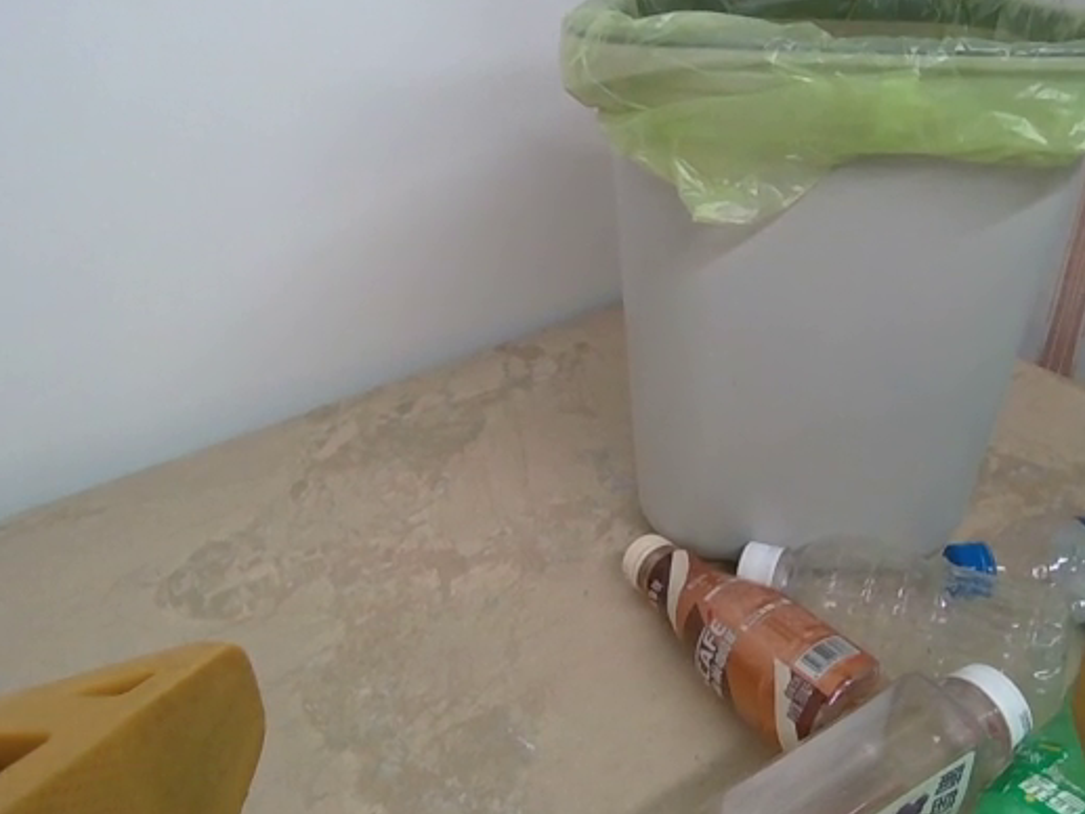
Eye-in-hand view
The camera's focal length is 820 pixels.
If you cut the photo in half but wanted to keep the squarish bottle @ (871, 787), which half would you throw away, left or right?
(1) left
(2) right
(1)

If I poke the brown bottle @ (762, 638) on its right side, will it slide toward the centre of the photo?
(1) yes
(2) no
(1)

In normalised coordinates running from -1 at the left edge to +1 at the right edge, is the brown bottle @ (762, 638)'s horizontal coordinate positive or negative?
(1) negative
(2) positive
(2)

